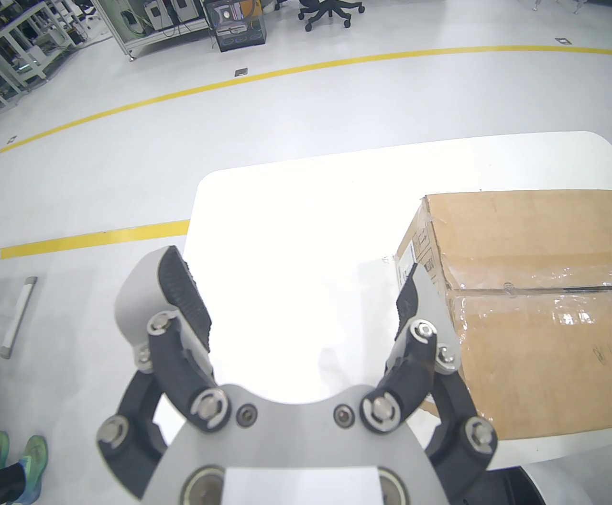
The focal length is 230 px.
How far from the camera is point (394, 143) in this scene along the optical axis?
4.463 ft

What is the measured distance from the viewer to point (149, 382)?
7.9cm

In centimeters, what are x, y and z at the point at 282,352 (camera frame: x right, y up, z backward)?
(-2.4, -15.9, -37.2)

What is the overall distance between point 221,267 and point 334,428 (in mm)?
431

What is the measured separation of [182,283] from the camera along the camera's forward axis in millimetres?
104

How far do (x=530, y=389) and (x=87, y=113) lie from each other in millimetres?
3305

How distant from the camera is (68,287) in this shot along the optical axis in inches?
47.76

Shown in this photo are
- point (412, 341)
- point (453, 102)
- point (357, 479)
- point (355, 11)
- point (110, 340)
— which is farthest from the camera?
point (355, 11)

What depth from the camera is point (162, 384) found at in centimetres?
6.7

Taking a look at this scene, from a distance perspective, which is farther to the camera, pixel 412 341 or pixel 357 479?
pixel 412 341

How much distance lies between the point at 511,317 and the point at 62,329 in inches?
67.52

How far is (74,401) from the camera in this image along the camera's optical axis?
93.9 cm

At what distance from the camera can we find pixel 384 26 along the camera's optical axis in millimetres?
2060

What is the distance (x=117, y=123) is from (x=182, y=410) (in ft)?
8.748

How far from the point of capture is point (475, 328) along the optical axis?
20.1cm

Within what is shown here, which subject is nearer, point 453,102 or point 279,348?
point 279,348

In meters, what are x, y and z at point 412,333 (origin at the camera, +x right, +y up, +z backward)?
(0.042, -0.029, -0.082)

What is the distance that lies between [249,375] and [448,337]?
1.145 ft

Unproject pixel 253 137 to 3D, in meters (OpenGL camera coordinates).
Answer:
(-0.301, 0.808, -1.547)

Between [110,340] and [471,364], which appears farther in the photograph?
[110,340]

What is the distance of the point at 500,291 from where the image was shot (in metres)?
0.210

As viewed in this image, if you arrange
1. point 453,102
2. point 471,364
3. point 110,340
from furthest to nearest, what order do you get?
1. point 453,102
2. point 110,340
3. point 471,364

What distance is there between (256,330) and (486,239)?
34.7cm
